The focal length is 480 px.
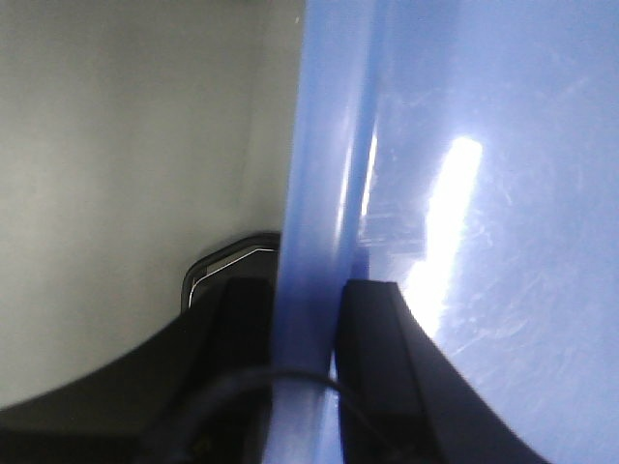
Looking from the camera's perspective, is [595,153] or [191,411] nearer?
[191,411]

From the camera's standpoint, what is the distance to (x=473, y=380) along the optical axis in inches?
6.37

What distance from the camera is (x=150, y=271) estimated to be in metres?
0.982

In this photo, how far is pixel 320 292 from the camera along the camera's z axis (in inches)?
4.20

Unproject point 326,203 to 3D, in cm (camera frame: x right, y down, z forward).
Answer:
(0.6, -0.2, 10.6)

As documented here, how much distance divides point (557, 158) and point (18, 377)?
3.629 ft

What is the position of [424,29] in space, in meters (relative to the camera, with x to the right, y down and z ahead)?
(0.037, -0.054, 0.143)

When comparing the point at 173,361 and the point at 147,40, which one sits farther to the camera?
the point at 147,40

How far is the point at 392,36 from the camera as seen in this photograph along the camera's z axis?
6.04 inches

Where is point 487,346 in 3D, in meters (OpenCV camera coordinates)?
(0.061, 0.044, 0.155)

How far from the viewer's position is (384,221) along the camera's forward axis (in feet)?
0.487

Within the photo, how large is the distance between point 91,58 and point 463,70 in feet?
3.259

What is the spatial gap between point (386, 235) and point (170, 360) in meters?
0.089

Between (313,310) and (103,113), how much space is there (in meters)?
0.980

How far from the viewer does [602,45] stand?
15.5 cm

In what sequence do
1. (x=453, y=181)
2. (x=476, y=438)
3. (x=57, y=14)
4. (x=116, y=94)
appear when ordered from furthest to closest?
(x=57, y=14)
(x=116, y=94)
(x=453, y=181)
(x=476, y=438)

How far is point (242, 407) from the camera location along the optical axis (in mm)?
77

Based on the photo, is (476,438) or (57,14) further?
(57,14)

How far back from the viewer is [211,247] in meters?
1.008

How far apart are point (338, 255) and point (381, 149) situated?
0.177 feet

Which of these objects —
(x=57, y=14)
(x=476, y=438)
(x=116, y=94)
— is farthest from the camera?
(x=57, y=14)

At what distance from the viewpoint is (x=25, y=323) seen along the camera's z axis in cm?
98.1

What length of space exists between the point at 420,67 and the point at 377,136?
24mm
